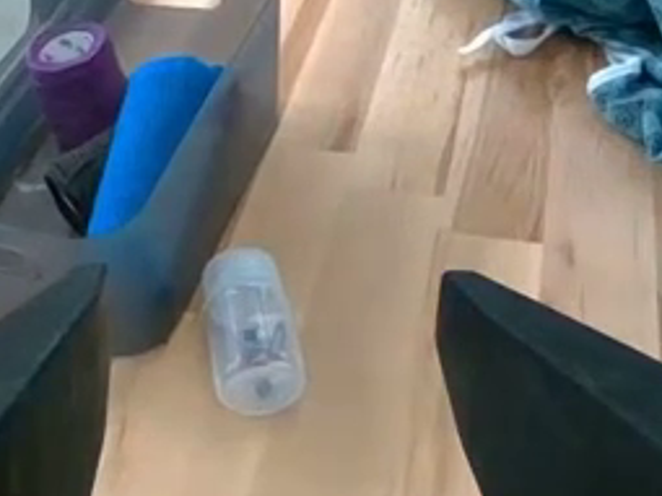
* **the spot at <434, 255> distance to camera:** 0.381 metres
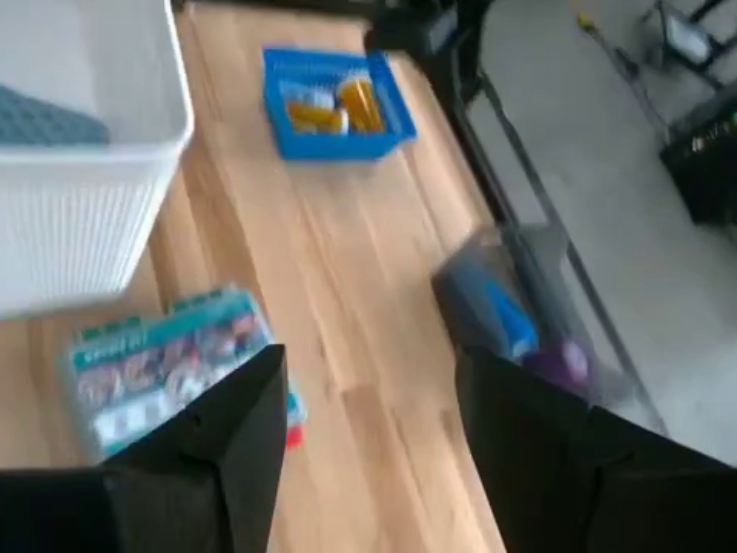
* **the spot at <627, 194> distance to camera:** 2.506 metres
